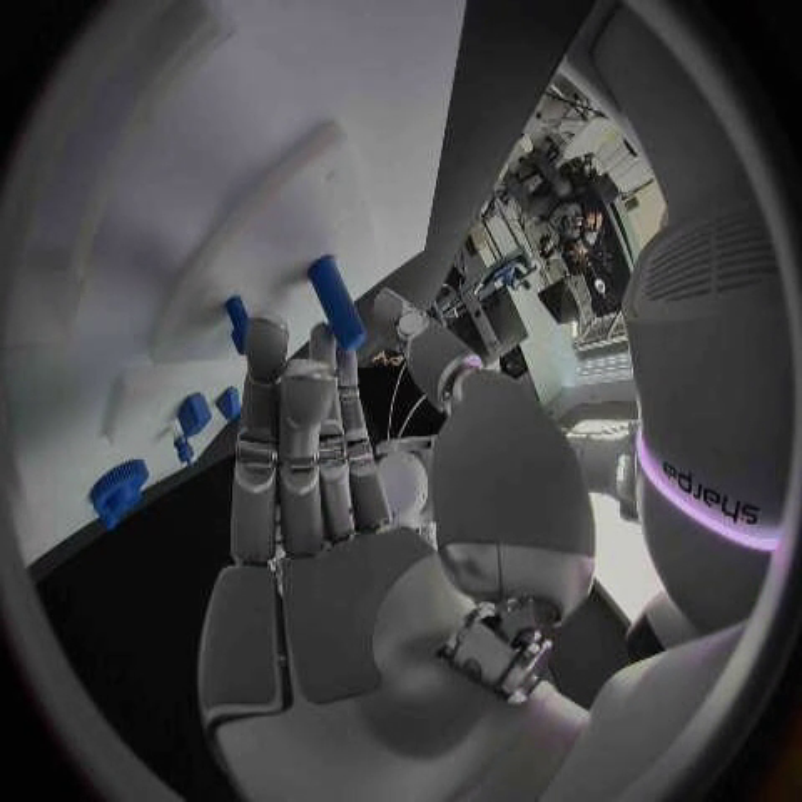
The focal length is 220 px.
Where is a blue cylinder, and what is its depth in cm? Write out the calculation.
Pixel: (346, 324)
Edges: (318, 260), (356, 347)
Size in pixels = sqrt((356 - 318)^2 + (347 - 260)^2) = 95 px
Real size: about 4.6 cm
Depth = focal length * real size / size in pixels = 220 * 4.6 / 95 = 10.7 cm
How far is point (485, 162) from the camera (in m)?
0.119
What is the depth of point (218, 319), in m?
0.088
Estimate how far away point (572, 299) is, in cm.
218.2
